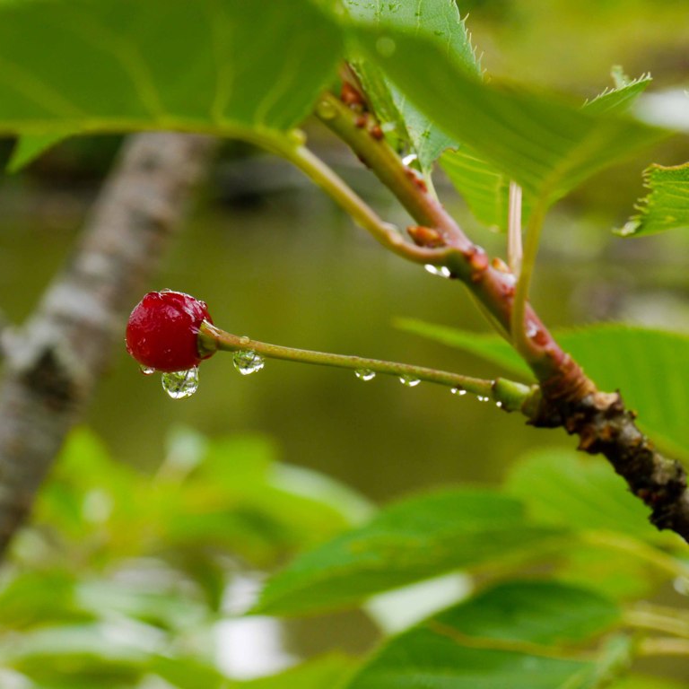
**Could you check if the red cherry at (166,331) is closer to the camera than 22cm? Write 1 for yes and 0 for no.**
1

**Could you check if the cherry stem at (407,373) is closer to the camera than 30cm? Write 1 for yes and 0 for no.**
1

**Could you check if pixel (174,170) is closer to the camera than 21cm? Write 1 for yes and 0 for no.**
0

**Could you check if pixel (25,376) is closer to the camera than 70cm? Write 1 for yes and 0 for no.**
1

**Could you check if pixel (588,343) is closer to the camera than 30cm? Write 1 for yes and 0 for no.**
1

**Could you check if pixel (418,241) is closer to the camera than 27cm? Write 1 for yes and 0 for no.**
1

